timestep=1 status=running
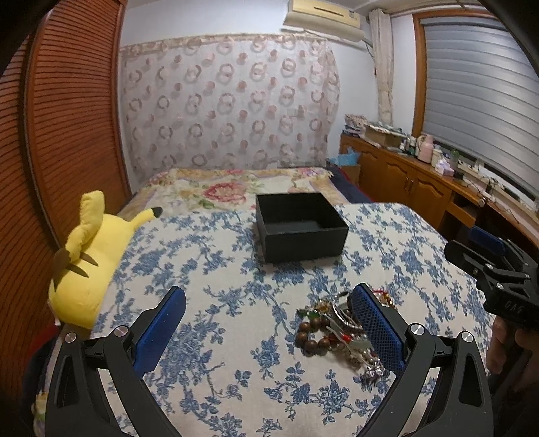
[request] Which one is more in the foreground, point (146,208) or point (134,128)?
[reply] Should be point (146,208).
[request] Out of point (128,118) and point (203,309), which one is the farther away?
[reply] My answer is point (128,118).
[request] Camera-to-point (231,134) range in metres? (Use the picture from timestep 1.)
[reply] Its depth is about 1.96 m.
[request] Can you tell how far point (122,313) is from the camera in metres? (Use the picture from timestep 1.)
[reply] It's 0.21 m away.
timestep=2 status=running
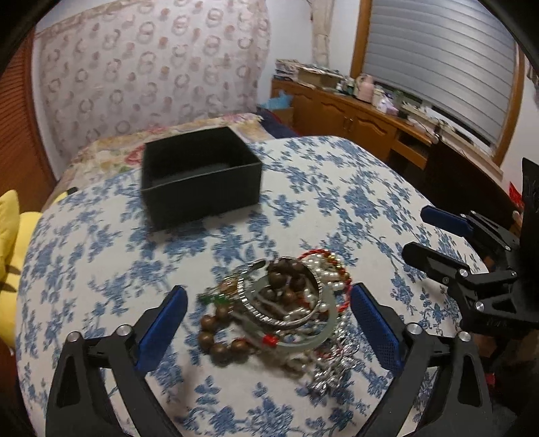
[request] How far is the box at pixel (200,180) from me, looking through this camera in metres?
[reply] Maybe 0.19 m.
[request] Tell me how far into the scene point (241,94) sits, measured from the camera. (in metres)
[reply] About 1.82 m from the camera.
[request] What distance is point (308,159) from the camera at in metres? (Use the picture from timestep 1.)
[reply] Around 2.25 m.
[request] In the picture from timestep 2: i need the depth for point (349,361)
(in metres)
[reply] Around 0.13 m.
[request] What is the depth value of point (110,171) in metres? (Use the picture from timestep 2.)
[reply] The depth is 0.77 m.
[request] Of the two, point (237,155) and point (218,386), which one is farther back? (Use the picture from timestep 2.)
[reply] That would be point (237,155).
